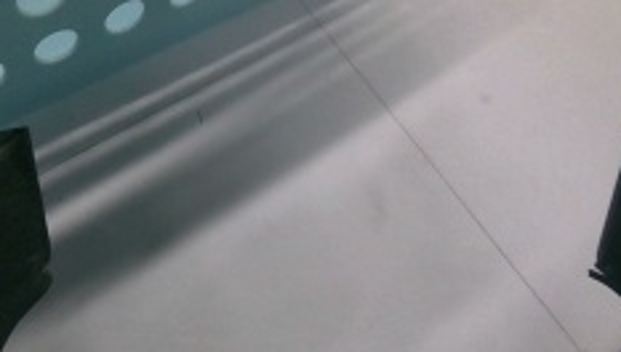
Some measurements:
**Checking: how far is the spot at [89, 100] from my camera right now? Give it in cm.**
Approximately 13.2 centimetres.

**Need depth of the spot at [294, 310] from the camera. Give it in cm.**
Approximately 12.4 centimetres.

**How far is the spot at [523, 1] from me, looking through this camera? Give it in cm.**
Approximately 17.4 centimetres.

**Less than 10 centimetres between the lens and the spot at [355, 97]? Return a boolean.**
False

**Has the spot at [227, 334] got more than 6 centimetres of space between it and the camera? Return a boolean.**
True

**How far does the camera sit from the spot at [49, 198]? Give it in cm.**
Approximately 12.1 centimetres.

